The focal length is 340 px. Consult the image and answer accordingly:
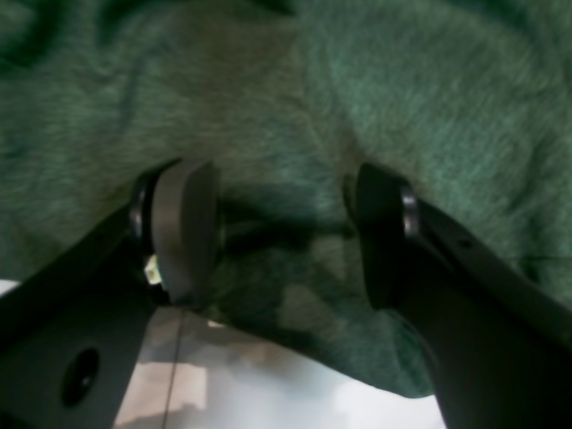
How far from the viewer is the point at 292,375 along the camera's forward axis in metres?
0.16

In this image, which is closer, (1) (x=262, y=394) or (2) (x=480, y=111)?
(2) (x=480, y=111)

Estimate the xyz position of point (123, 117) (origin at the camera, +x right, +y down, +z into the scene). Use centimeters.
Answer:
(-5.6, -3.3, 11.6)

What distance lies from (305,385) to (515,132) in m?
0.14

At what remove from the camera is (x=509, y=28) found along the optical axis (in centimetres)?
11.4

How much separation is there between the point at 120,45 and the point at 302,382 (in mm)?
158

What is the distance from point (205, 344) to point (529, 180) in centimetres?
14.9

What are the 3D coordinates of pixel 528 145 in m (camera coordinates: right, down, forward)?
(0.087, -0.025, 0.123)

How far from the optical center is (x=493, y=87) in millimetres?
118

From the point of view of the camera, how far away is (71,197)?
0.391 ft

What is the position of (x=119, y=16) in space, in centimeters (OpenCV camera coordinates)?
(-5.4, -6.4, 10.9)

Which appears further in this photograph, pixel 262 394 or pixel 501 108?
pixel 262 394

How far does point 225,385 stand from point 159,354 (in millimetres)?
35

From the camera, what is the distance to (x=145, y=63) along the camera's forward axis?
0.369 feet

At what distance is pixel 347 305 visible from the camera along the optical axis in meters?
0.13

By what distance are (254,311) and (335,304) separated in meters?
0.03

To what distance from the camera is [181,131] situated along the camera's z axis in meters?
0.12

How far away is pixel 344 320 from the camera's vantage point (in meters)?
0.13

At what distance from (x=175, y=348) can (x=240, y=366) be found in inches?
1.23

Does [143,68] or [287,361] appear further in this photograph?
[287,361]

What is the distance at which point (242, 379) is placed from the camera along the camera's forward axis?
16.1 centimetres
